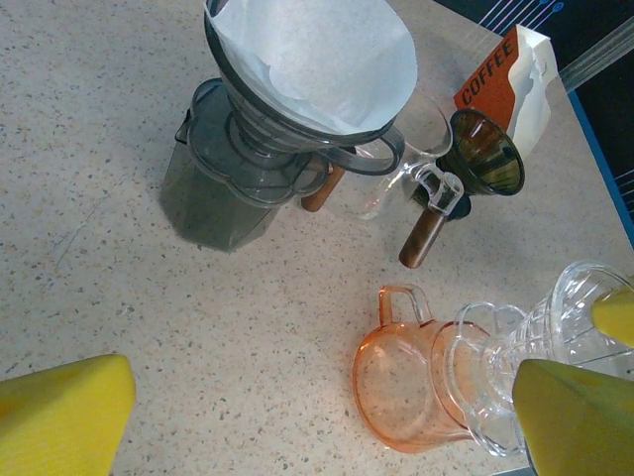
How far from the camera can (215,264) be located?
305 mm

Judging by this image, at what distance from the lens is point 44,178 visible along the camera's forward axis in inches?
10.68

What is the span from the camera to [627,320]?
20.5 cm

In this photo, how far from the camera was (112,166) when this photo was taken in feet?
0.974

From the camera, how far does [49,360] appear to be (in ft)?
0.764

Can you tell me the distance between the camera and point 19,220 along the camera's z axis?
254 millimetres

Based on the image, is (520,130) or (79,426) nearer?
(79,426)

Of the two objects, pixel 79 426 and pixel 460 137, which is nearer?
pixel 79 426

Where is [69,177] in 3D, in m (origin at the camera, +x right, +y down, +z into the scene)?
(-0.181, -0.044, 0.280)

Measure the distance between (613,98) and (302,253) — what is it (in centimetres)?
80.5

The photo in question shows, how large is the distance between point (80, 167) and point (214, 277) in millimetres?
129

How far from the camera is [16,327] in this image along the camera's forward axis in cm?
23.2

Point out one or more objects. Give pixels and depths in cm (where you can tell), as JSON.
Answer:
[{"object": "coffee filter", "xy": [317, 59], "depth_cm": 20.6}, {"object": "dark server", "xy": [213, 198], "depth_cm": 24.1}, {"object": "dark dripper", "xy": [248, 134]}]

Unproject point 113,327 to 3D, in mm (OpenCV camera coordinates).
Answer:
(-136, 60, 255)

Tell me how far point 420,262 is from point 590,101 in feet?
2.433

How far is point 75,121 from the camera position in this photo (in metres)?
0.297

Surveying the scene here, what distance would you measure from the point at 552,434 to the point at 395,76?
0.163m

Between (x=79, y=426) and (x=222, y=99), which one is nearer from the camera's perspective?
(x=79, y=426)
